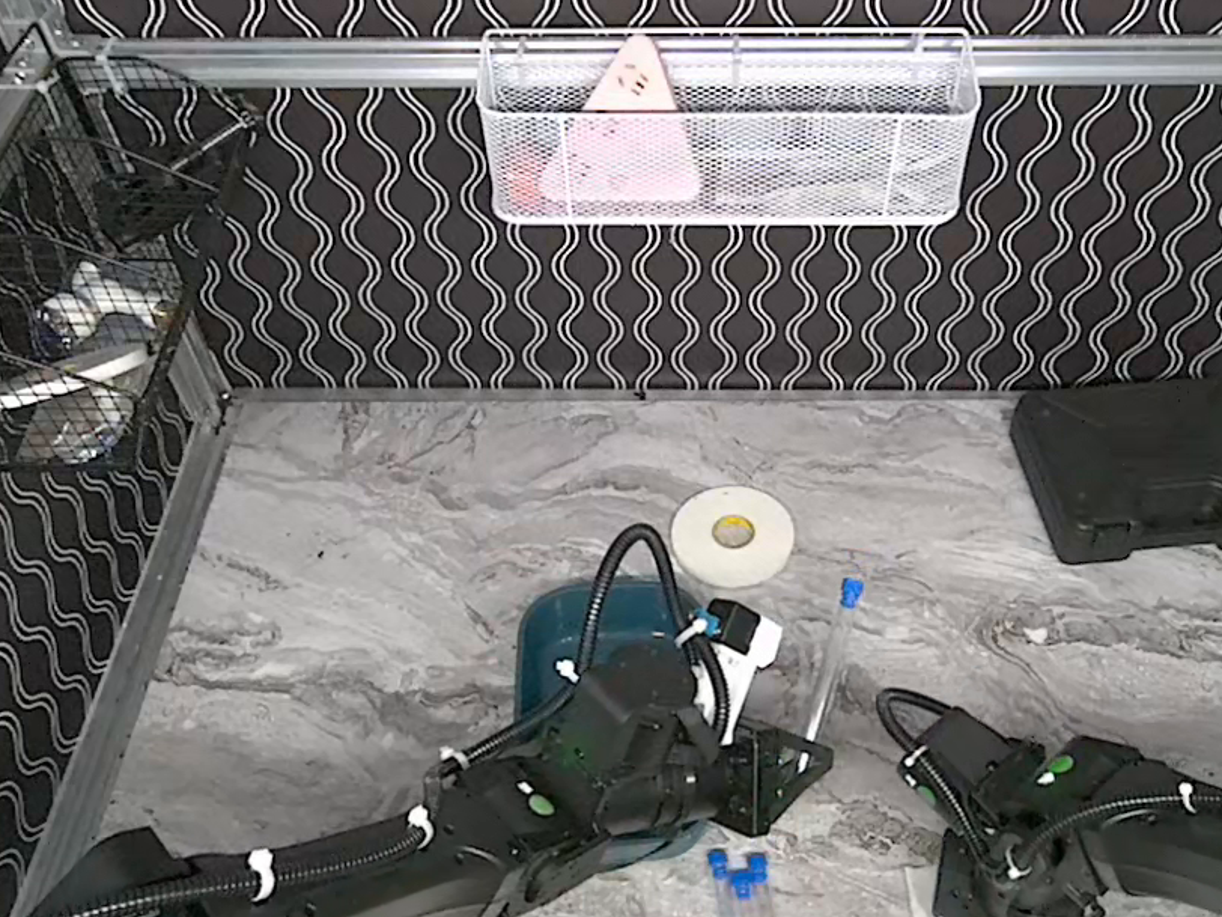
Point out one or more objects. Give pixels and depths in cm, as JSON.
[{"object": "black plastic case", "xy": [1120, 467], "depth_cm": 109.8}, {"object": "white tape roll", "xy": [733, 536], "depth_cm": 110.9}]
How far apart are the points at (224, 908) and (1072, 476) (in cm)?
87.8
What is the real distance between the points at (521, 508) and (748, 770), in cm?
50.4
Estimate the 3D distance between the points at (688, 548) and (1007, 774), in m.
0.447
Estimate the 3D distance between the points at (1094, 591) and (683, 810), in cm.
55.0
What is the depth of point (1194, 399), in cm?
114.9
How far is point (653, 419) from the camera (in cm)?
121.8
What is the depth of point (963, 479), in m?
1.169
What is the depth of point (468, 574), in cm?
108.8
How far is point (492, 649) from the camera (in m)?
1.033
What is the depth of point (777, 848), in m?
0.914
